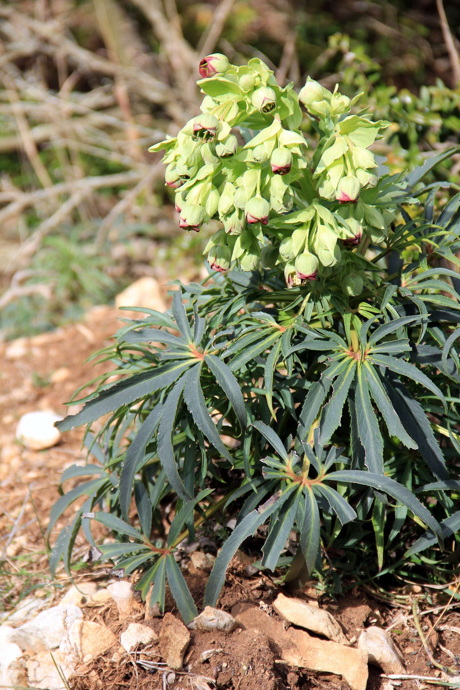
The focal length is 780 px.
From the lens, the pale limestone rock near x=309, y=617 is about 67 cm away.
The camera's distance to point x=20, y=572 is greater than its distance to point x=177, y=342 by 17 cm.
The cluster of green flower near x=276, y=175 appears at a camera distance of 62 cm.
The white stone near x=46, y=628 lies at roughly 74 cm from the camera.
Taking depth into account, the pale limestone rock near x=309, y=617 and the cluster of green flower near x=276, y=175 are 37 cm apart.
Seen from the camera, point x=299, y=473 lies at a depth of 67 cm.
As the crow flies, point x=245, y=278 to the white stone near x=46, y=628 is 39 cm.
A string stretched from point x=299, y=473 to point x=20, y=572 would measure 38 cm.
